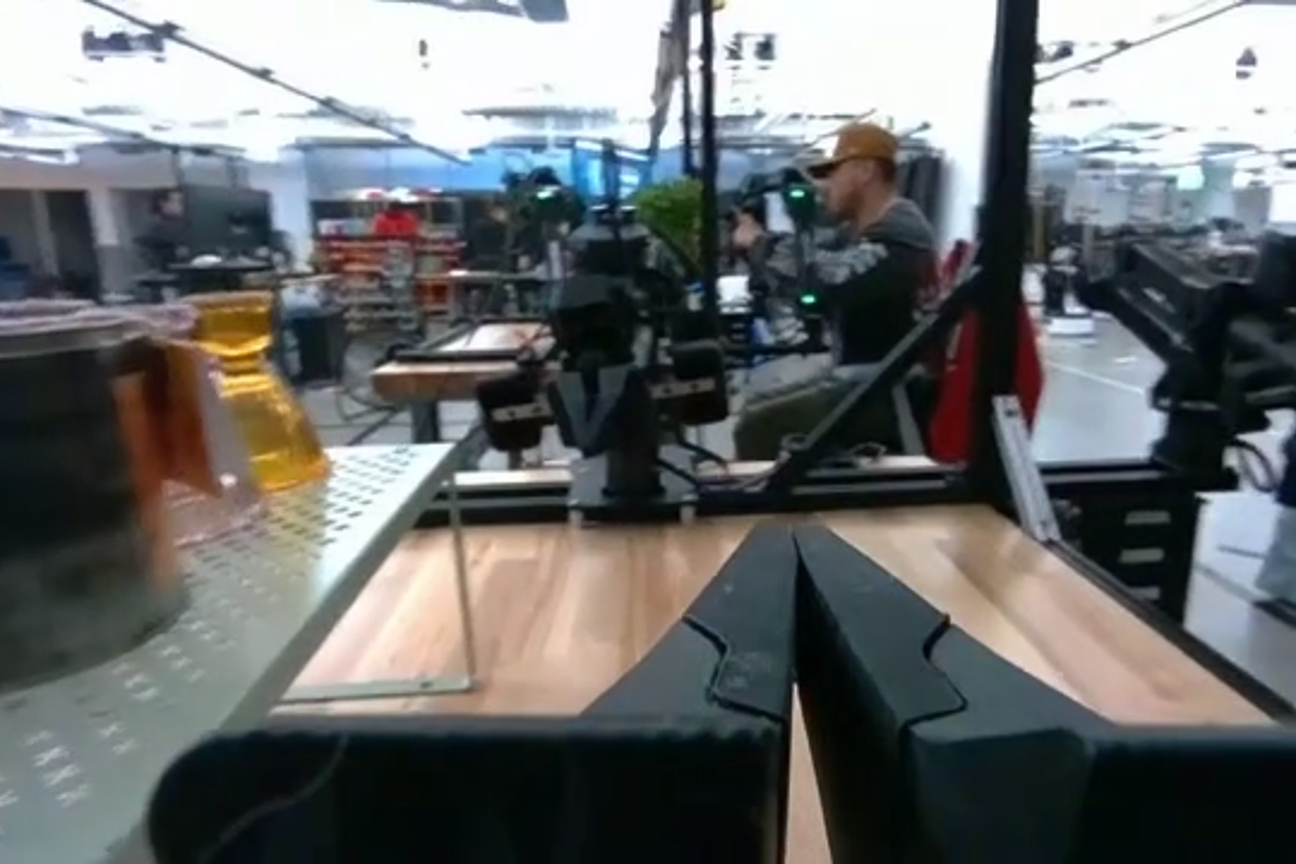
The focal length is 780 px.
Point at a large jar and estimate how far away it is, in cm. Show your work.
Pixel: (63, 565)
Edge pixels: (68, 318), (68, 670)
Size in pixels = 670 - 318 = 352 px
Actual size ≈ 9.5 cm
Depth = focal length * actual size / size in pixels = 780 * 9.5 / 352 = 21.1 cm
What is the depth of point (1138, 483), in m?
0.80
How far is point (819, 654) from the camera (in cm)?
8.5
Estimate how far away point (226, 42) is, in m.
3.88
